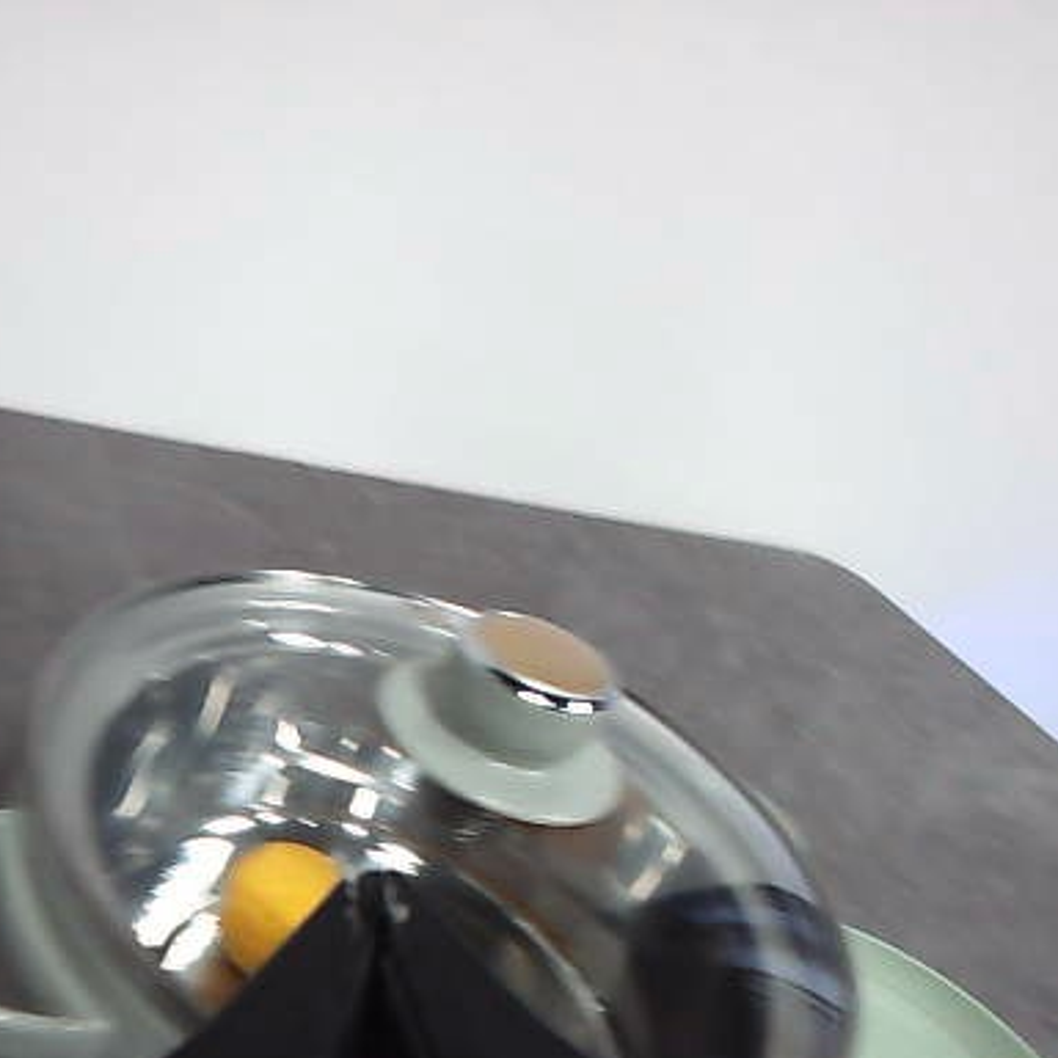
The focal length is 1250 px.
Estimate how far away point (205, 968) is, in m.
0.36
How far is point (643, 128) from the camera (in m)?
0.86
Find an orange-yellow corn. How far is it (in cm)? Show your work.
Location: (276, 896)
Endpoints: (217, 945), (310, 847)
Apparent size = √((310 - 217)² + (945 - 847)²) = 135 px
Real size ≈ 4.0 cm
Depth = focal length × real size / apparent size = 1250 × 4.0 / 135 = 37.0 cm
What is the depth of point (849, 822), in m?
0.73
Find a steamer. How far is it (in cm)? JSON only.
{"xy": [84, 921], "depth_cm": 27.7}
